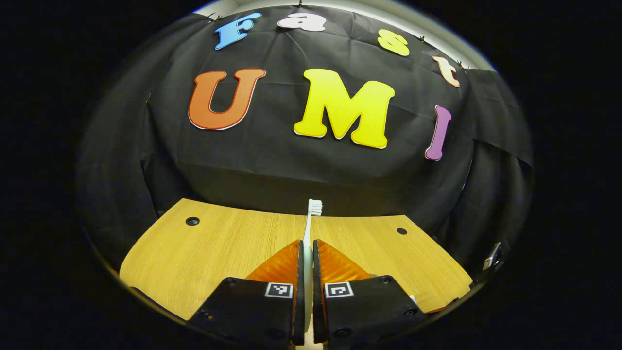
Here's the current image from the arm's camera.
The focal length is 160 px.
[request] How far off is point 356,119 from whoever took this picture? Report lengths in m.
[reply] approximately 0.501 m
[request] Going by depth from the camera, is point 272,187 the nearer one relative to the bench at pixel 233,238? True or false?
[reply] false
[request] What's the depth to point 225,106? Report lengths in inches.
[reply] approximately 16.9 in
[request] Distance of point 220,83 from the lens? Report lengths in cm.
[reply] approximately 40.4 cm
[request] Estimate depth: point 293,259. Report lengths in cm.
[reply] approximately 10.0 cm
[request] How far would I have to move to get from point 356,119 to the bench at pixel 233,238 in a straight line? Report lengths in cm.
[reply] approximately 60.3 cm
